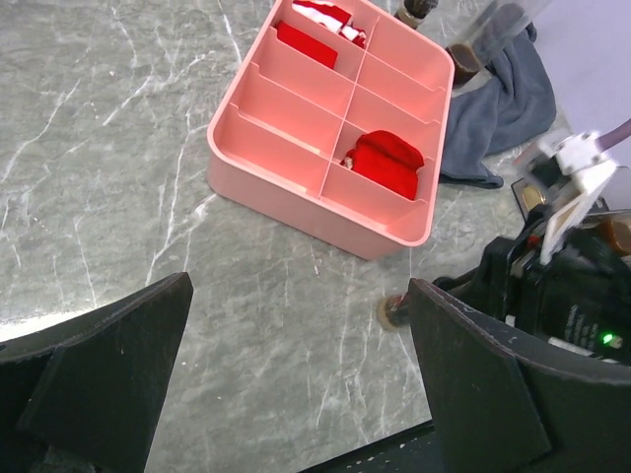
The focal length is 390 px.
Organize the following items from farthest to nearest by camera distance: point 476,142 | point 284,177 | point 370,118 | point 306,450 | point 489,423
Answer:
1. point 476,142
2. point 370,118
3. point 284,177
4. point 306,450
5. point 489,423

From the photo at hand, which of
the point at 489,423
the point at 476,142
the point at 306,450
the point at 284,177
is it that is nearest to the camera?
the point at 489,423

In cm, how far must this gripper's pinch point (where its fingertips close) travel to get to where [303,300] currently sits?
26.1

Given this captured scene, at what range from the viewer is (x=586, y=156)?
0.720 feet

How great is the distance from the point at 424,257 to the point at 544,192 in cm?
25.8

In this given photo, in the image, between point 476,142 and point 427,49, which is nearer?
point 427,49

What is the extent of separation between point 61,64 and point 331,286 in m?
0.36

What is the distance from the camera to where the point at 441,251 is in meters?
0.50

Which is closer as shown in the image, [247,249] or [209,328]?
[209,328]

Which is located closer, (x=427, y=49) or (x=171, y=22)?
(x=171, y=22)

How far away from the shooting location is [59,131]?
369 mm

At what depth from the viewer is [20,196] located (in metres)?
0.34

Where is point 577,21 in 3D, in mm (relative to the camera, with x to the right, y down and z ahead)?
(505, -419, 734)

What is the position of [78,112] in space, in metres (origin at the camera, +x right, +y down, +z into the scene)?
(-0.236, -0.126, 0.382)

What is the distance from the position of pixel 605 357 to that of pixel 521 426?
21.2 cm

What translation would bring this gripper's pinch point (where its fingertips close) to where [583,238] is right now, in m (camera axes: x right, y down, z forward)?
(0.179, -0.018, 0.096)

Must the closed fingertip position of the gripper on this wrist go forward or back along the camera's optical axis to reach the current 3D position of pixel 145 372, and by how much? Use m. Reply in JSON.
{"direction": "back", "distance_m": 0.038}

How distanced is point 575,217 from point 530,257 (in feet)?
0.11

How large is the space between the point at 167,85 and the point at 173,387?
32.0cm

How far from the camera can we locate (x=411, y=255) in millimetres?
480

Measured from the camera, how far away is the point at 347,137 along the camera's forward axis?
43.9 cm

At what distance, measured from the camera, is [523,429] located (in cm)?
6.6

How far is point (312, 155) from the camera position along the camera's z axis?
39.2 cm

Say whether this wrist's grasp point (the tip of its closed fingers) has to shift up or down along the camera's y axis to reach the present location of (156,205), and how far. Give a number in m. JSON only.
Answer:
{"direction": "up", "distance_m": 0.051}

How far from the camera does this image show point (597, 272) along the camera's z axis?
23.0 centimetres

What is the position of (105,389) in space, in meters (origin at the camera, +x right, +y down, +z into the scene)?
(-0.049, 0.036, 0.091)

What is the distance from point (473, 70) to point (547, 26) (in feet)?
1.12
